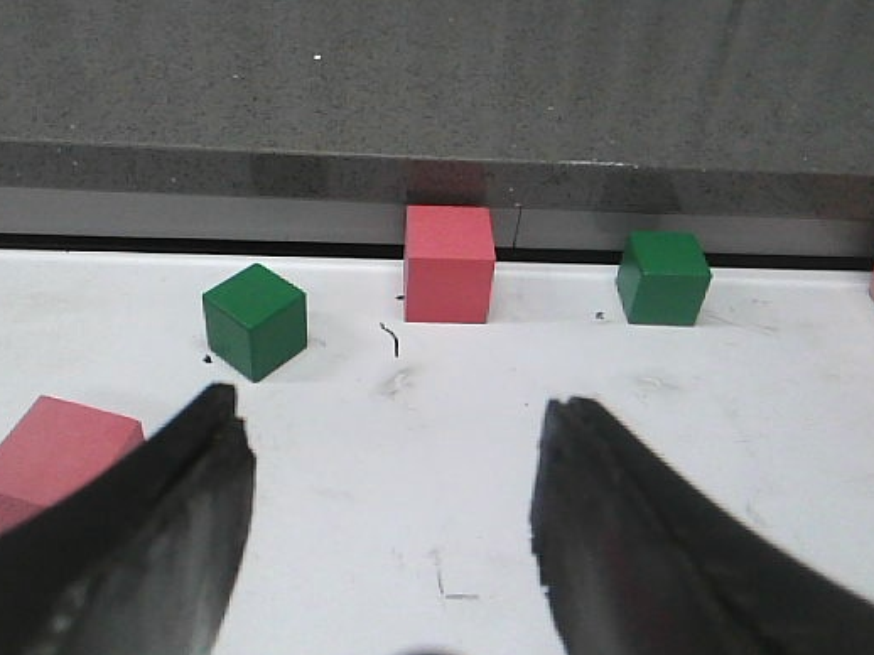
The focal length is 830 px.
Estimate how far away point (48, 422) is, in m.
0.43
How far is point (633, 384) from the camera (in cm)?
55.4
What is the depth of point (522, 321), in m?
0.59
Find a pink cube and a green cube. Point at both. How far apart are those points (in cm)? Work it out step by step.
Pink cube: at (64, 443), depth ≈ 42.3 cm
Green cube: at (257, 313), depth ≈ 51.9 cm
Offset across the image ≈ 9.9 cm
Depth offset = 51.9 − 42.3 = 9.6 cm
Total distance = √(offset across the image² + depth offset²) = √(9.9² + 9.6²) = 13.8 cm
